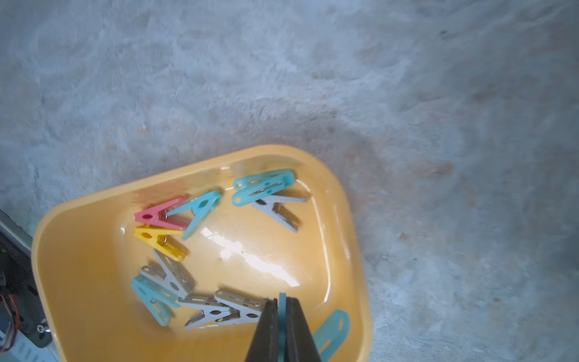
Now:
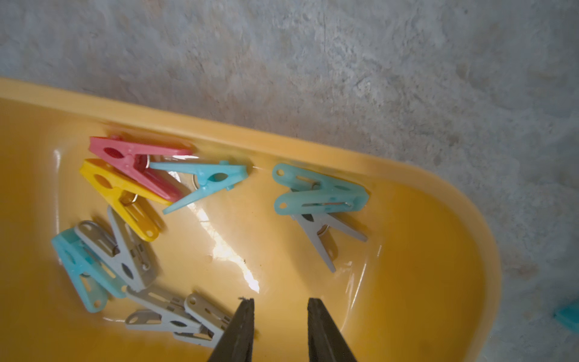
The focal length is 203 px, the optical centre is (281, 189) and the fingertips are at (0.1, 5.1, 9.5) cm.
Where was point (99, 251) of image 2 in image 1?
[156, 279]
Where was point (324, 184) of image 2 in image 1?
[263, 179]
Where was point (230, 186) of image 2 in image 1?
[212, 206]
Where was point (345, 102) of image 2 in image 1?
[258, 127]
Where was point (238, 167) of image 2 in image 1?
[212, 192]
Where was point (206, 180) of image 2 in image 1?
[198, 208]
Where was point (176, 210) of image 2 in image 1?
[190, 235]
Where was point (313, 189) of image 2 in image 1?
[257, 183]
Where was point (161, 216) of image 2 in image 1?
[183, 244]
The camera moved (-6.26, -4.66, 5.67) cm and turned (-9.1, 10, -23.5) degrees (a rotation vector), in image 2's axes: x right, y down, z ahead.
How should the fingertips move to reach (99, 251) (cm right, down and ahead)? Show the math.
Same point in image 1: (156, 279)
Lens distortion: small
Corrected for the turn = (156, 279) rotated by (9.1, -10, 23.5) degrees = (84, 184)
Disparity in y = 184 - 251 = -67 px
Pixels from centre = 184 - 189 = -5 px
Depth = (focal length * move down - pixels from centre * move ahead) / disparity = (203 * (-4.66) - (-5) * 5.67) / (-67) = (-945.98 - (-28.35)) / (-67) = -917.63 / (-67) = 13.7 cm
Right of the camera ≈ -12.4 cm
Down from the camera ≈ 3.9 cm
From the fingertips = (right, down, depth) - fingertips = (-12.4, 3.9, 13.7) - (0.1, 5.1, 9.5) = (-12.5, -1.2, 4.2) cm
Between the fingers? no
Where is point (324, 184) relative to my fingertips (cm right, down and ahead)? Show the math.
Same point in image 1: (263, 179)
Lens distortion: small
Corrected for the turn = (263, 179) rotated by (9.1, -10, 23.5) degrees = (239, 132)
Disparity in x = 239 - 324 = -85 px
Pixels from centre = 239 - 281 = -42 px
Depth = (focal length * move right - pixels from centre * move ahead) / disparity = (203 * (-6.26) - (-42) * 5.67) / (-85) = (-1270.78 - (-238.14)) / (-85) = -1032.64 / (-85) = 12.1 cm
Right of the camera = (x - centre x) * depth / focal length = (324 - 281) * 12.1 / 203 = 2.6 cm
Down from the camera = (y - centre y) * depth / focal length = (184 - 189) * 12.1 / 203 = -0.3 cm
From the fingertips = (right, down, depth) - fingertips = (2.6, -0.3, 12.1) - (0.1, 5.1, 9.5) = (2.5, -5.4, 2.6) cm
Between the fingers? no
